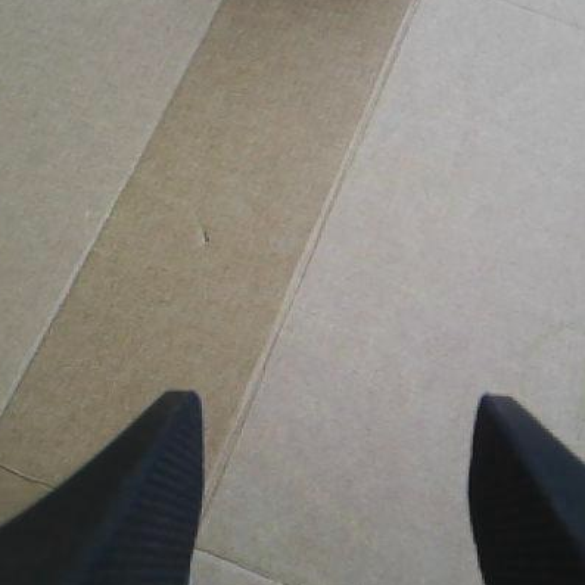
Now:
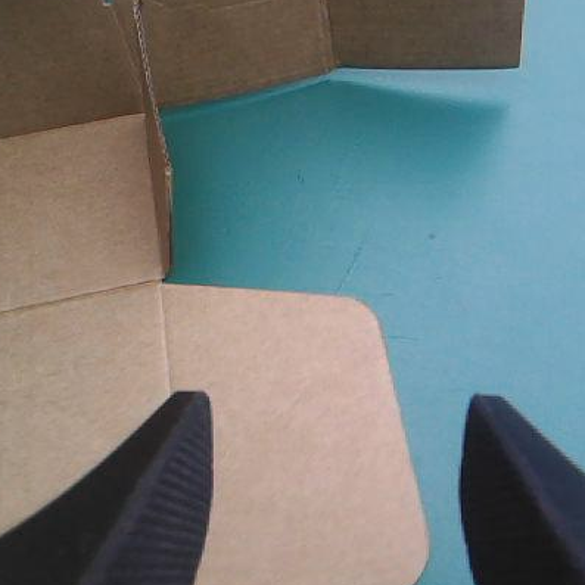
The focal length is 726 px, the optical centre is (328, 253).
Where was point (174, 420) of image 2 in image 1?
on the gripper
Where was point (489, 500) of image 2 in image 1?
on the gripper
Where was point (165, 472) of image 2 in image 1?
on the gripper
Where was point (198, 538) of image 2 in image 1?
on the gripper
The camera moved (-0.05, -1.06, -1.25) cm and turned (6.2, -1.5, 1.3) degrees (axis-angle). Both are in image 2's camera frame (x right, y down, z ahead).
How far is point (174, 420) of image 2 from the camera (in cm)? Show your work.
Match in image 1: it moves with the camera, so can't triangulate
Estimated depth ≈ 10.4 cm
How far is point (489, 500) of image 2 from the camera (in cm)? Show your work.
Match in image 1: it moves with the camera, so can't triangulate
Estimated depth ≈ 10.3 cm
